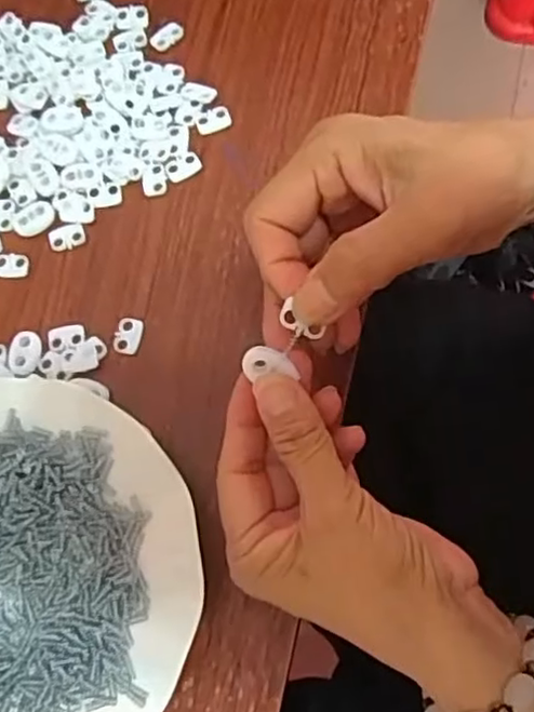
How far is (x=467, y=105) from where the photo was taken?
0.980 m

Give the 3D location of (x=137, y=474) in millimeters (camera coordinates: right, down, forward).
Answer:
(-59, 57, 318)

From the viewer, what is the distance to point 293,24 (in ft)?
1.339

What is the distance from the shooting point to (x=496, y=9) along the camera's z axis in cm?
99.9

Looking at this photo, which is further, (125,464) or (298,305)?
(125,464)

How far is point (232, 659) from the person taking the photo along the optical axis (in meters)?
0.302

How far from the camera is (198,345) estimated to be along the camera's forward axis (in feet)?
1.166

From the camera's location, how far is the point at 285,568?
0.815 ft

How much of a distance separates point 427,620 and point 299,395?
0.094 metres

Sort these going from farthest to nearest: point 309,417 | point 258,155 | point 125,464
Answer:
1. point 258,155
2. point 125,464
3. point 309,417

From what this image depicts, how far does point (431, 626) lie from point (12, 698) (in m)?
0.191

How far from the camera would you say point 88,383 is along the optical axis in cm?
34.7

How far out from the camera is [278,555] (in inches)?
9.90

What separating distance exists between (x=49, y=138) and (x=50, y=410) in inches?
6.13

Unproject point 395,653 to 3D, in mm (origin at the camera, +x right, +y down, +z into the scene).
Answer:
(46, 108, 233)

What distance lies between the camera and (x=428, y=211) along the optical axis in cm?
24.5

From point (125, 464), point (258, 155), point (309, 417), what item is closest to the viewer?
point (309, 417)

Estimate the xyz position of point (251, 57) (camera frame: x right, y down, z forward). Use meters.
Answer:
(-0.007, -0.162, 0.402)

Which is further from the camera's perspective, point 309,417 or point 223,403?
point 223,403

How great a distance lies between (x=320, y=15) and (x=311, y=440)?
271mm

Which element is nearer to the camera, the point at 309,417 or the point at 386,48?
the point at 309,417

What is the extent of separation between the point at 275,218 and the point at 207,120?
0.144 m

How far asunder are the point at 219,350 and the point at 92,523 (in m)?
0.106
